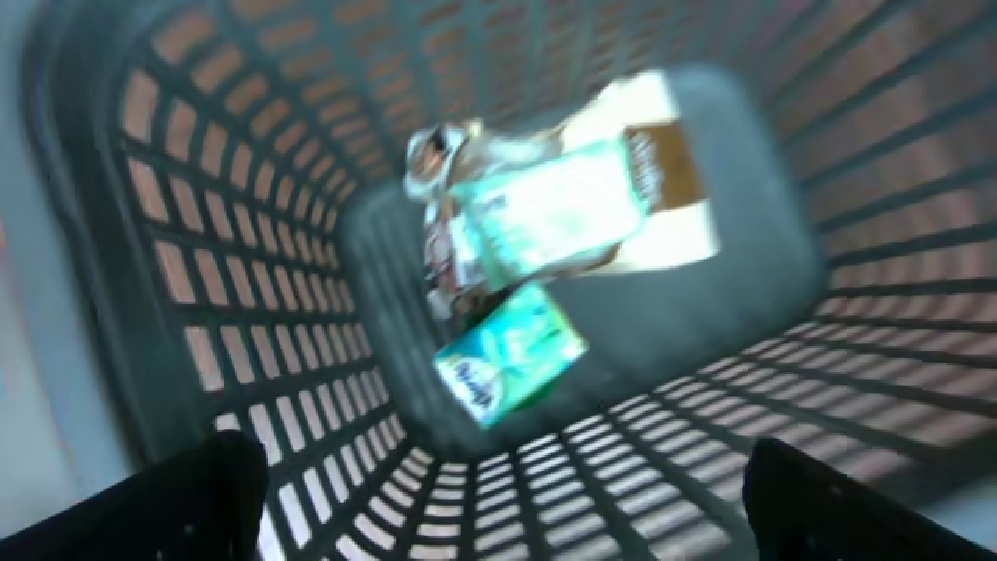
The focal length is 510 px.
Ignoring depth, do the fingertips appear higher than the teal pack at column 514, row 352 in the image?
no

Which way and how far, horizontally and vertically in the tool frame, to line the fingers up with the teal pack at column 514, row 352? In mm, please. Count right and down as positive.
[8, 89]

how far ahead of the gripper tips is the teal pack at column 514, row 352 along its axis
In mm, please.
168

